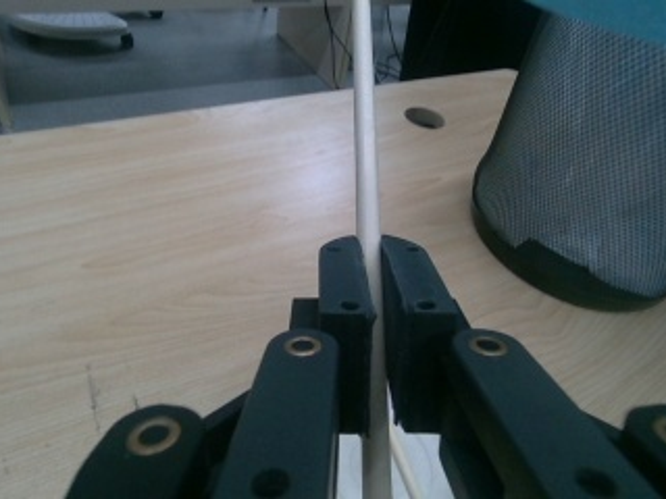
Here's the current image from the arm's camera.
- Quick one: point (304, 90) or point (42, 439), which is farther out from the camera?
- point (304, 90)
- camera to point (479, 321) longer than camera to point (159, 136)? Yes or no?
- no
- Going by depth from the camera, is point (317, 67) the nearer one relative to point (542, 229)? Yes or no?
- no
